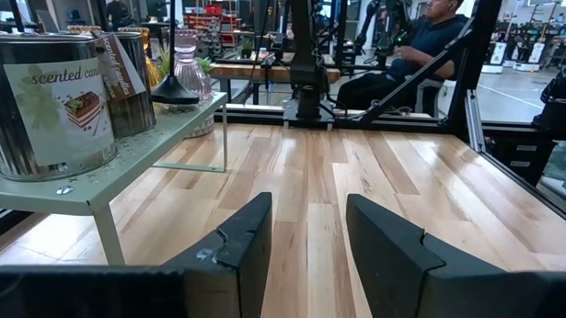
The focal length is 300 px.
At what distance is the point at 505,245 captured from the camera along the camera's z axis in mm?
359

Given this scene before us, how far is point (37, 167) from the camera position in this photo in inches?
7.85

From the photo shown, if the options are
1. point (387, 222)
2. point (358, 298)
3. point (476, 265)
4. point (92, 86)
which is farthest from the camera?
point (358, 298)

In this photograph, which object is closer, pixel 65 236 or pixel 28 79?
pixel 28 79

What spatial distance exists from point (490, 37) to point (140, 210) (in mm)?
747

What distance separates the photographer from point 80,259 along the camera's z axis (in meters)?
0.32

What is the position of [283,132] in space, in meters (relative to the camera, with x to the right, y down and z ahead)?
(0.000, -0.062, 0.714)

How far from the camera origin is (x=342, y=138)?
0.69 meters

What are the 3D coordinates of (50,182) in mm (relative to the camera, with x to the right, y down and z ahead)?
(-159, 16, 203)

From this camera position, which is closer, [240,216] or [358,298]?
[240,216]

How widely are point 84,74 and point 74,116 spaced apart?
0.095ft

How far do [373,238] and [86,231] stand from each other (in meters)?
0.39

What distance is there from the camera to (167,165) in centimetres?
53.3

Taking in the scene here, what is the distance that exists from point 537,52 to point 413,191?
428.3 cm

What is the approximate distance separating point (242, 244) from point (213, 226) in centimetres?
33.1

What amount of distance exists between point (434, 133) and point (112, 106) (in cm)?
71.4

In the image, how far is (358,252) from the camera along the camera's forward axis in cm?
9.4

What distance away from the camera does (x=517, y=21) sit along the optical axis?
11.302ft

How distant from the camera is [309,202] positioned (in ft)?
1.44

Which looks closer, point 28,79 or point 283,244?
point 28,79

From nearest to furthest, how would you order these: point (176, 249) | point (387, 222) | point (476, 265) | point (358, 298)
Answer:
point (476, 265) < point (387, 222) < point (358, 298) < point (176, 249)

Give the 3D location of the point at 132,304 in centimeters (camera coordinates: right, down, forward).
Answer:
(-1.8, 1.8, 3.6)

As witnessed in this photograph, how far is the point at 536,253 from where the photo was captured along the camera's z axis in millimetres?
348
